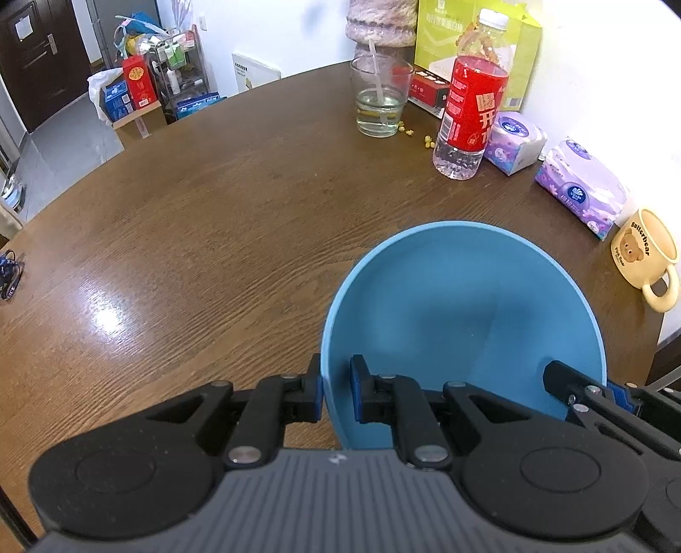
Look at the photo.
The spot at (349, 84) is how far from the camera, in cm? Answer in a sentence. The depth of the spot at (349, 84) is 53.5 centimeters.
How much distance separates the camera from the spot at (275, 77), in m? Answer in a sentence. The range from the camera to the spot at (275, 77) is 0.953 meters.
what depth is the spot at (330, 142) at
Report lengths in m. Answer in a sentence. The spot at (330, 142) has a depth from the camera of 0.422 meters.
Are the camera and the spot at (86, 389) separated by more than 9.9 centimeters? Yes
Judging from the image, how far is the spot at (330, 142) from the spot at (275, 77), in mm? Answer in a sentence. The direct distance between the spot at (330, 142) and the spot at (275, 77) works out to 788 millimeters.
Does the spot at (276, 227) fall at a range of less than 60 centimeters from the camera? Yes
